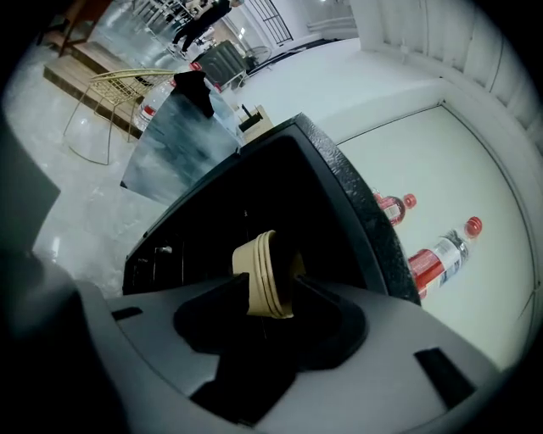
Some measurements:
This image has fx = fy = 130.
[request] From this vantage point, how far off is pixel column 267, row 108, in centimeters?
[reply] 94.2 cm.
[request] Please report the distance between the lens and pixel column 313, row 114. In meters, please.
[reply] 0.651 m.
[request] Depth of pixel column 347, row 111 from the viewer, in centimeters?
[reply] 56.4 cm.
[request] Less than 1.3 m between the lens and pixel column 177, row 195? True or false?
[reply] True.
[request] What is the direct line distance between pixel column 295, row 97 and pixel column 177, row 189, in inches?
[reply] 46.1 in.
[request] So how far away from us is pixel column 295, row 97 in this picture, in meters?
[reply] 0.823 m.
